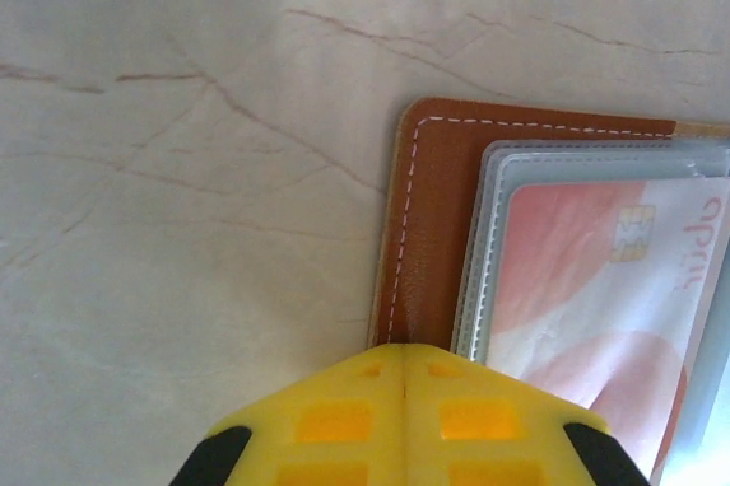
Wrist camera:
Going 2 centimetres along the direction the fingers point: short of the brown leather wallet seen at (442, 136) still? no
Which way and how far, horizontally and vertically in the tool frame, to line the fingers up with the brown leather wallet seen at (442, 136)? right 0.6 centimetres; up 4.3 centimetres
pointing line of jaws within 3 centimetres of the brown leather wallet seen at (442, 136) no
